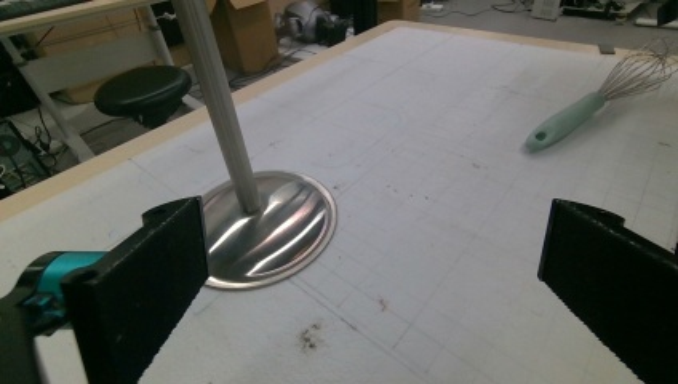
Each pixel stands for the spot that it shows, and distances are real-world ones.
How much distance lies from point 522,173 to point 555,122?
81mm

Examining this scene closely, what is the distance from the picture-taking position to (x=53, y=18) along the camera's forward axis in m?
1.156

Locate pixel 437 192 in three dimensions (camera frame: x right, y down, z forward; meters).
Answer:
(0.094, 0.001, 0.334)

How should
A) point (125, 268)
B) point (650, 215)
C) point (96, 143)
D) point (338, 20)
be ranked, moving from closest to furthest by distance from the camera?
point (125, 268) → point (650, 215) → point (96, 143) → point (338, 20)

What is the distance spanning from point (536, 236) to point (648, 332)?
0.245 m

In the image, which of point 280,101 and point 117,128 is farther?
point 117,128

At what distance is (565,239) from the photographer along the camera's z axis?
0.273ft

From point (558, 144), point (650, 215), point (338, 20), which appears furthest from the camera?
point (338, 20)

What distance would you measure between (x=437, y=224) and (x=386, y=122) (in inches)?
7.24

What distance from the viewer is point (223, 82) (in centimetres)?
23.6

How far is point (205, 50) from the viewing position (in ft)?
0.717

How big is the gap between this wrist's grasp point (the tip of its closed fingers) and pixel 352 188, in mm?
236

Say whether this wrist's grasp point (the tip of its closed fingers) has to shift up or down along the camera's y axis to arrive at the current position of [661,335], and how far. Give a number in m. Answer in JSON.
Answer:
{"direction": "down", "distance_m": 0.018}

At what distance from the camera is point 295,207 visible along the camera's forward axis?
12.84 inches

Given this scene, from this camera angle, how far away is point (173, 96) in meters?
1.148

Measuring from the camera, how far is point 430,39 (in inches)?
26.42

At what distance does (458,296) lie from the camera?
248mm

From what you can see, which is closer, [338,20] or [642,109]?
[642,109]

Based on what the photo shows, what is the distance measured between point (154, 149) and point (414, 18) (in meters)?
2.774

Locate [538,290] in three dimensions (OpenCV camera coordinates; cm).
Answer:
(14.2, 7.0, 24.6)

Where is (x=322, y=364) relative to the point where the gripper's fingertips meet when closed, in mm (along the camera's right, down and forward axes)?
(-20, 103, 108)

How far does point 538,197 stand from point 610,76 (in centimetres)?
31.9

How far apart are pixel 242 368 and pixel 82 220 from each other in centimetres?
24.7

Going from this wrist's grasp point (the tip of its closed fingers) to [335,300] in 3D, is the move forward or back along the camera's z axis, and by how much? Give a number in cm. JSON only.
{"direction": "forward", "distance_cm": 14.2}

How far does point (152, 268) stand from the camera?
6.9cm

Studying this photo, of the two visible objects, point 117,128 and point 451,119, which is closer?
point 451,119

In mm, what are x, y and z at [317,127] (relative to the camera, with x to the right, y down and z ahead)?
(-28, -83, 447)
